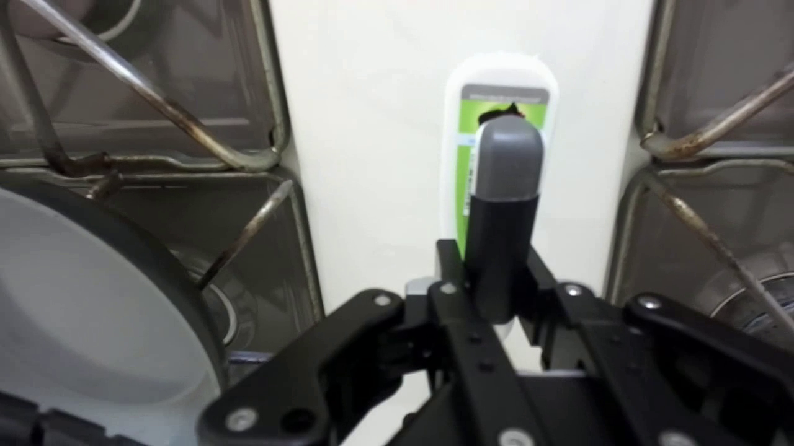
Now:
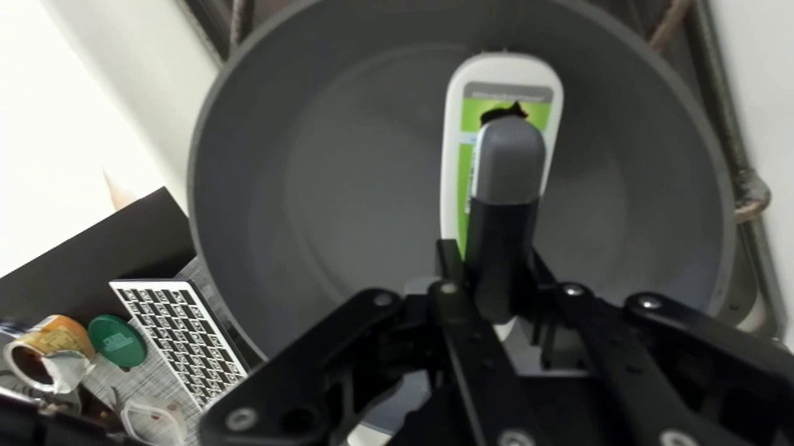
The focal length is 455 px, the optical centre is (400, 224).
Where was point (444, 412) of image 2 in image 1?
on the gripper
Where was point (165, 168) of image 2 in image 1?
out of view
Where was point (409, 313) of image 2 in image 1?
on the gripper
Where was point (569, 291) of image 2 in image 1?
on the gripper
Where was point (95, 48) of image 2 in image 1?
out of view
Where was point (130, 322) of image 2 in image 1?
out of view
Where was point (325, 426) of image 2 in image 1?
on the gripper
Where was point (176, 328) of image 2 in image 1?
out of view
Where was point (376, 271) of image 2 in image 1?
[24, 316]
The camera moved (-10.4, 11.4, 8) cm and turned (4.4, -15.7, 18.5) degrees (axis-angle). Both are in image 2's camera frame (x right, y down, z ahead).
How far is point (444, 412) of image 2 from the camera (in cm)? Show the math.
Match in image 1: it moves with the camera, so can't triangulate
Estimated depth ≈ 8.5 cm
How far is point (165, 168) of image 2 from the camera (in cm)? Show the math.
Match in image 1: out of view, so can't triangulate
Estimated depth ≈ 27.1 cm
